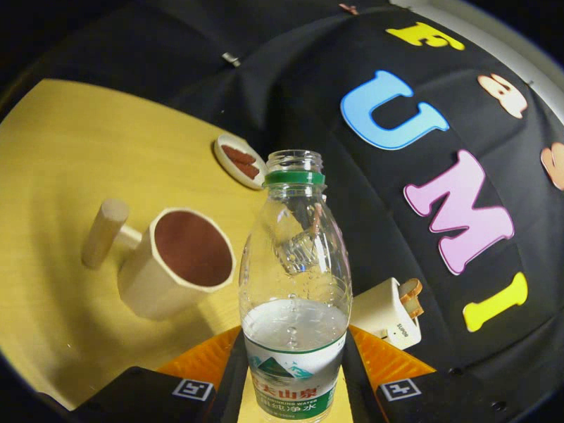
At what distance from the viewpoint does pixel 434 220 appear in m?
0.566

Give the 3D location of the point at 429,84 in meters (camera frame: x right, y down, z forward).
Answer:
(0.490, -0.534, 0.561)

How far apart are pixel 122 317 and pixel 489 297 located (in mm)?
898

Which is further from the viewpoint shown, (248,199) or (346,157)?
(346,157)

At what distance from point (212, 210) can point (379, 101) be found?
65.0 cm

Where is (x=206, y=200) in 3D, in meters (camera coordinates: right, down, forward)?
(-0.144, -0.025, 0.425)

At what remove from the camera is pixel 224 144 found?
2.118 feet

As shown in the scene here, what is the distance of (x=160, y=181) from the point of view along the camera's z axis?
368mm

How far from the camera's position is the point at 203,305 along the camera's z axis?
0.771ft

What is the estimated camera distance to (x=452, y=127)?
0.540 meters

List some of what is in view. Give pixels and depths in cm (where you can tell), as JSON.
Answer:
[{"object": "small white round coaster", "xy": [238, 160], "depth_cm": 61.9}, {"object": "pale yellow wooden table", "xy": [46, 177]}, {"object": "beige faceted mug", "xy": [172, 262]}]

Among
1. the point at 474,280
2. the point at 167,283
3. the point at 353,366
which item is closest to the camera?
the point at 353,366

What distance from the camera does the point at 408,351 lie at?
561 millimetres

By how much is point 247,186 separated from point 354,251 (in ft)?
1.252

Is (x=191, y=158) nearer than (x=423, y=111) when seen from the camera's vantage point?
Yes

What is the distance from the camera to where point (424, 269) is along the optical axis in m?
0.570

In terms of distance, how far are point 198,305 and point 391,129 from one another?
719 mm

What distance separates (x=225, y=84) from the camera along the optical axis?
834mm
